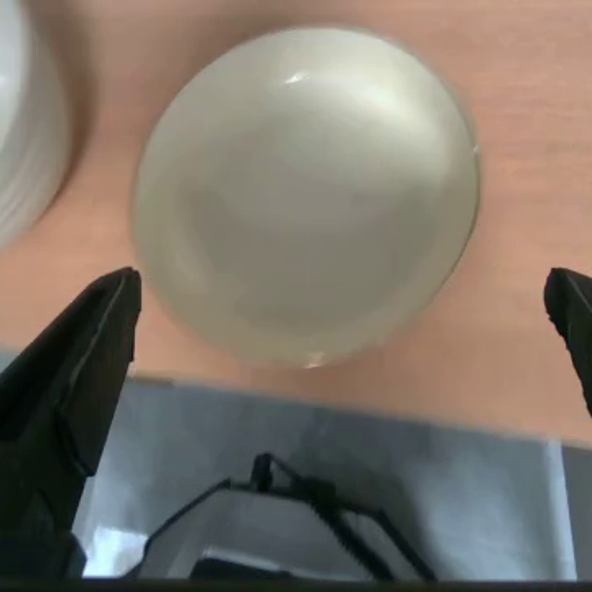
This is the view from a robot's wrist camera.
Q: The bowl at column 306, row 186 width?
[A] 23 cm [B] 15 cm
A: [B] 15 cm
Q: Compute the depth of the bowl at column 306, row 186 in camera coordinates.
[A] 13 cm [B] 25 cm
A: [B] 25 cm
